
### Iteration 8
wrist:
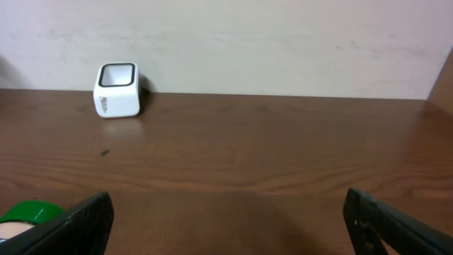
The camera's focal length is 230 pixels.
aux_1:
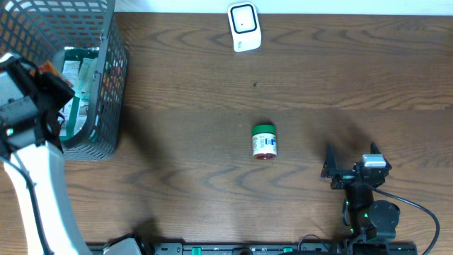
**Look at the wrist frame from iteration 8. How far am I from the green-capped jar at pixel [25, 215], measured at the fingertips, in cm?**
22 cm, roughly.


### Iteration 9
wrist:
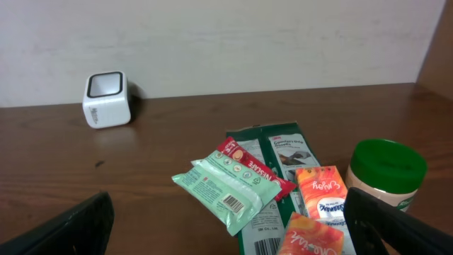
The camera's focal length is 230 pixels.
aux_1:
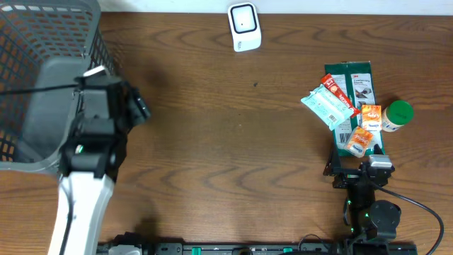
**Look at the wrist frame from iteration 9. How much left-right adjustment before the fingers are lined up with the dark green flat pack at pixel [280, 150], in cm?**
9 cm to the right, approximately.

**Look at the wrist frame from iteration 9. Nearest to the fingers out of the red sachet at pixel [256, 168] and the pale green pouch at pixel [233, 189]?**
The pale green pouch — that one's closer.

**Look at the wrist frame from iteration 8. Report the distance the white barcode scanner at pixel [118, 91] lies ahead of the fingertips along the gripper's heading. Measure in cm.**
That'd be 38 cm.

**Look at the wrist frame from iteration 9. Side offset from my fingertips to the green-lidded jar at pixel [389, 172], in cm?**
About 17 cm to the right.

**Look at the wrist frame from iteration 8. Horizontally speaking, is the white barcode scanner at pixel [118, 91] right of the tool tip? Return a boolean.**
false

